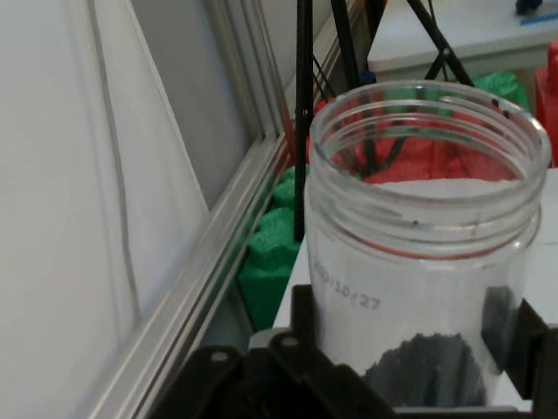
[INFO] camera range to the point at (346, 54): 91 cm
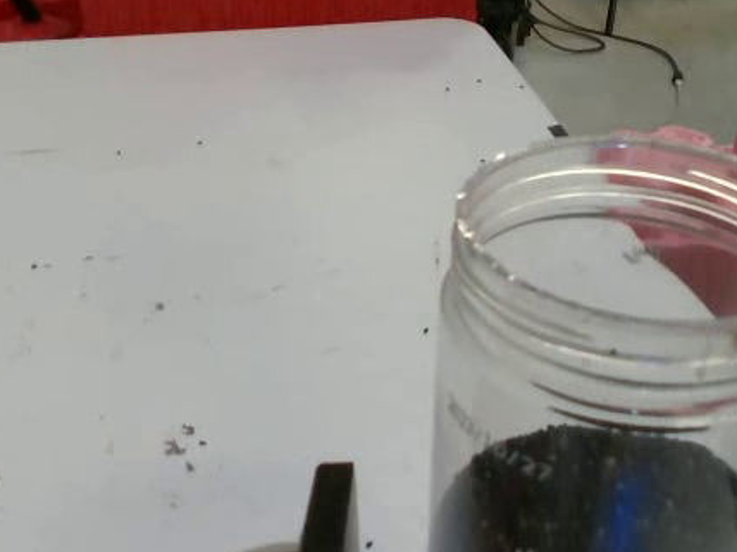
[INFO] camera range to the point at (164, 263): 49 cm
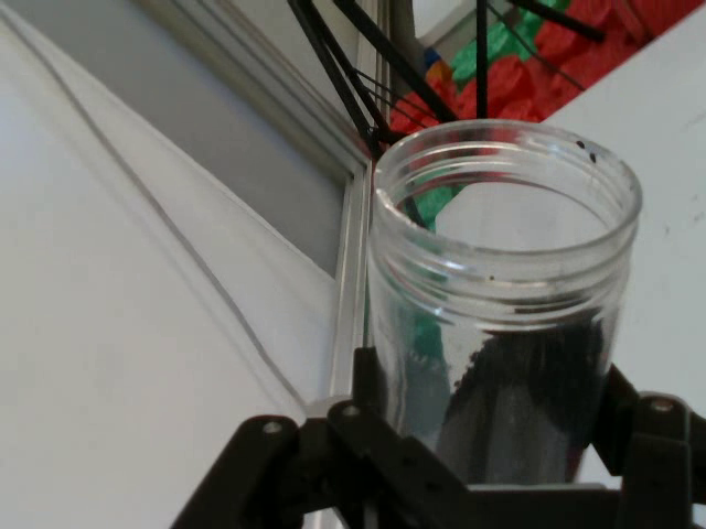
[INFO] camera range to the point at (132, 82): 87 cm
